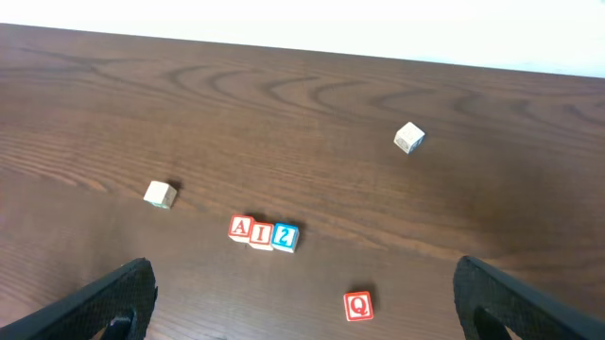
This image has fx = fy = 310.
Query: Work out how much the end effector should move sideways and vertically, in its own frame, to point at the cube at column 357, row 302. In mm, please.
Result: right 68 mm, then down 226 mm
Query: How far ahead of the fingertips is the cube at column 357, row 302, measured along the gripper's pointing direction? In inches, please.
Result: 7.6 in
